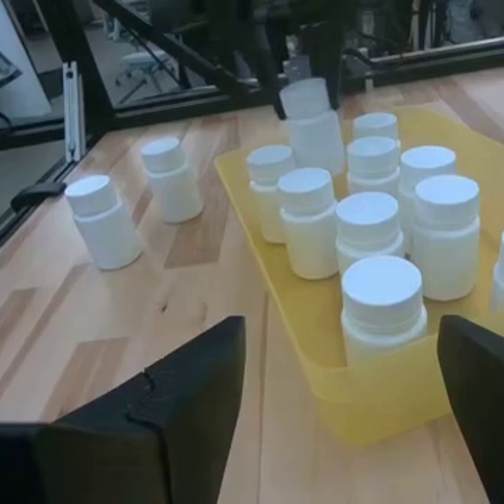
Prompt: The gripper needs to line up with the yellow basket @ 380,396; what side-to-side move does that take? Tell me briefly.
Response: 0.9 in to the right, more or less.

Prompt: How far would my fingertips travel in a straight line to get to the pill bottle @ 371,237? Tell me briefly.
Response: It's 5.7 in.

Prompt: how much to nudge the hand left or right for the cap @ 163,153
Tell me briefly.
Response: From here, 5.2 in to the left.

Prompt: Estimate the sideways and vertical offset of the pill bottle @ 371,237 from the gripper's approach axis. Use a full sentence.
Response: It's 1.1 in to the right and 0.9 in down in the gripper's frame.

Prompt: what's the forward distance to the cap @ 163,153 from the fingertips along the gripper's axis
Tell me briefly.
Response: Estimated 11.9 in.

